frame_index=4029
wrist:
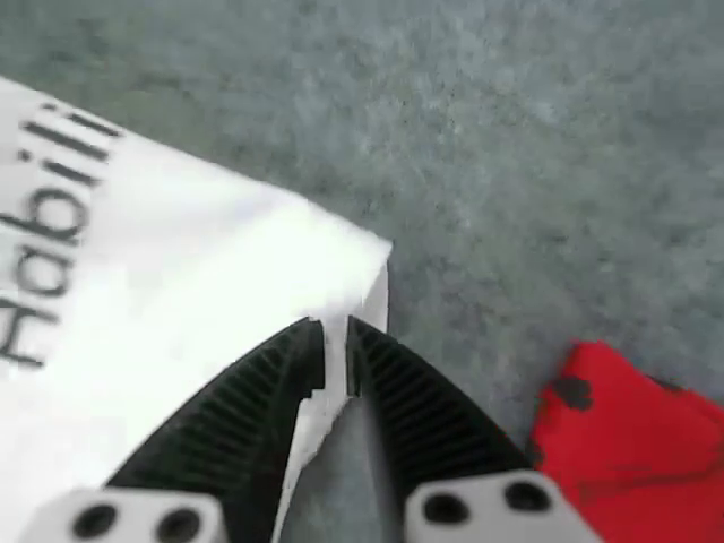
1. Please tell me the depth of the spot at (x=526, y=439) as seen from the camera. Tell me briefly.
Approximately 17.8 centimeters.
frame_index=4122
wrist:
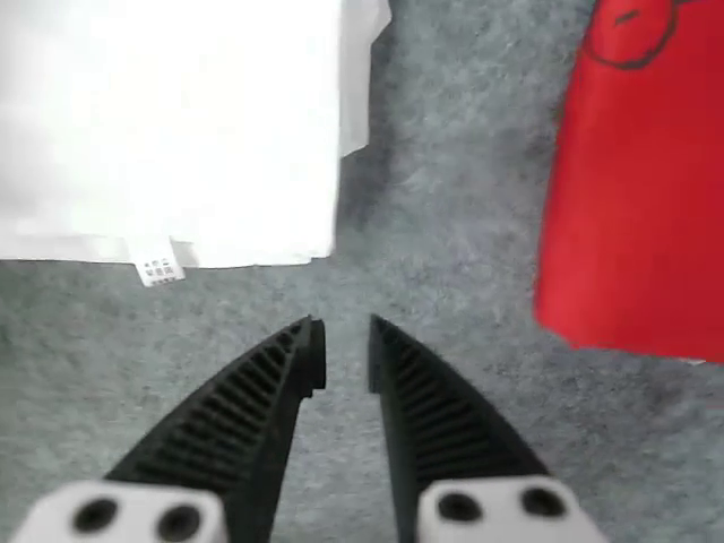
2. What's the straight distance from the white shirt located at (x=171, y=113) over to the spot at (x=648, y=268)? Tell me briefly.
Somewhere around 16.3 centimeters.
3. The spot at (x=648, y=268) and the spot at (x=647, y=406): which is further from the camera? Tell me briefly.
Looks like the spot at (x=647, y=406).
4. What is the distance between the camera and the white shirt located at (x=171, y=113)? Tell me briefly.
Roughly 16.9 centimeters from the viewpoint.
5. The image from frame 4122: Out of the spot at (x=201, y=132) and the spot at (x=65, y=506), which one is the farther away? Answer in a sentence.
The spot at (x=201, y=132) is more distant.
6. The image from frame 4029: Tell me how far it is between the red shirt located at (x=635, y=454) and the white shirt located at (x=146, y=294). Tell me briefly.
About 16.0 centimeters apart.
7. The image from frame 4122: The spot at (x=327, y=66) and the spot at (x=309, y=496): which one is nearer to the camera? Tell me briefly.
The spot at (x=327, y=66).
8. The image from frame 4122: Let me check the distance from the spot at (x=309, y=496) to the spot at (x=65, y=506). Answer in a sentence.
It comes to 18.5 centimeters.
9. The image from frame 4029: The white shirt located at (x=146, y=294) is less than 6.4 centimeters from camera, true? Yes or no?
No.
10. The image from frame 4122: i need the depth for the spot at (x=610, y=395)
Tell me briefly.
Looks like 21.2 centimeters.
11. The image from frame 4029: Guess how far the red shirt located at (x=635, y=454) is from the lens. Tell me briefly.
About 16.6 centimeters from the camera.
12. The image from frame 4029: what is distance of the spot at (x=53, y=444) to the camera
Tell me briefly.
15.2 centimeters from the camera.
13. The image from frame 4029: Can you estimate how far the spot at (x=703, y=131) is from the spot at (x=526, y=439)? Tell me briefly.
Roughly 12.0 centimeters.
